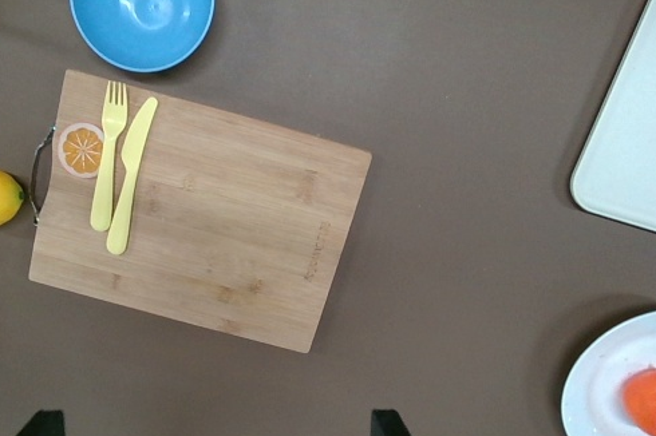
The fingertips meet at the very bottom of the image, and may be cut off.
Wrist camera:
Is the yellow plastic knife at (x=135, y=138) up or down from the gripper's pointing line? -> Up
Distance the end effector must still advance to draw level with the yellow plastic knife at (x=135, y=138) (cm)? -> 38.9 centimetres
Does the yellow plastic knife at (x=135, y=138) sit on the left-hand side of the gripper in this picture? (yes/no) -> Yes
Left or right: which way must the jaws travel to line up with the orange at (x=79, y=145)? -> Left
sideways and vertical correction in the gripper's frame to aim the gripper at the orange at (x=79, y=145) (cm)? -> 17.1 centimetres left, 11.2 centimetres up
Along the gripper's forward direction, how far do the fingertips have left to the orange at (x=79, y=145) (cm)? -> 39.0 centimetres
